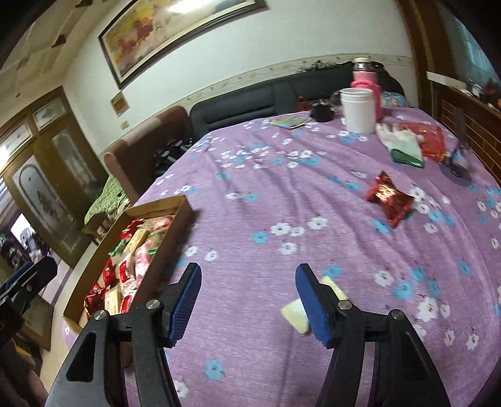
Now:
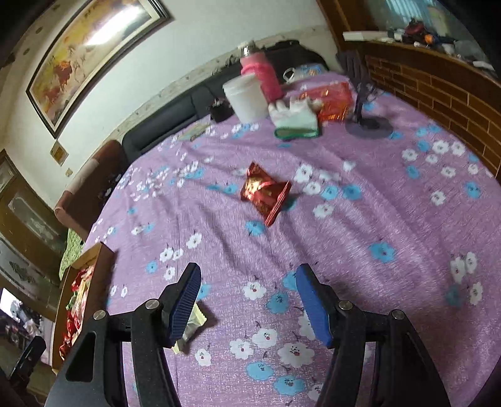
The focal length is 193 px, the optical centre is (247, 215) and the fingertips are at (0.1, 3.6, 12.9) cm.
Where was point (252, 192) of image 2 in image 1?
[386, 195]
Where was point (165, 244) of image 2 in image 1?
[278, 219]
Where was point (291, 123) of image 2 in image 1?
[402, 148]
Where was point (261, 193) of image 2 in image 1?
[393, 199]
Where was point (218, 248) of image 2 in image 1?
[349, 235]
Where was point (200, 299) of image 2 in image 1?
[331, 279]
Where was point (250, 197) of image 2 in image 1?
[383, 199]
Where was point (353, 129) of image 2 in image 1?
[445, 171]
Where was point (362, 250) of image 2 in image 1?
[454, 263]
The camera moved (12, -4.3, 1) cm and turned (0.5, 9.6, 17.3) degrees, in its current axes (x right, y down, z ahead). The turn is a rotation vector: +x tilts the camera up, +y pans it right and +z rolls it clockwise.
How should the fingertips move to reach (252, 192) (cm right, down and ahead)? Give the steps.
Same point in image 1: (386, 195)
Lens distortion: too large to triangulate
Depth ≈ 21.2 cm
Right of the camera = (x - centre x) · depth / focal length = (252 - 247) · 21.2 / 193 = 0.5 cm
Down from the camera = (y - centre y) · depth / focal length = (192 - 215) · 21.2 / 193 = -2.5 cm
Offset = (right, down, depth) - fingertips = (0.5, -2.5, 21.2) - (0.1, 3.6, 12.9) = (0.4, -6.1, 8.3) cm
If I closed now, would that point be between the fingertips? no
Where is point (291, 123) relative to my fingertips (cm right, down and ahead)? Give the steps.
Same point in image 1: (402, 148)
Lens distortion: too large to triangulate
Depth ≈ 28.4 cm
Right of the camera ≈ 7.1 cm
Down from the camera ≈ -15.0 cm
Offset = (right, down, depth) - fingertips = (7.1, -15.0, 28.4) - (0.1, 3.6, 12.9) = (7.0, -18.6, 15.5) cm
If I closed now, would that point be between the fingertips? no
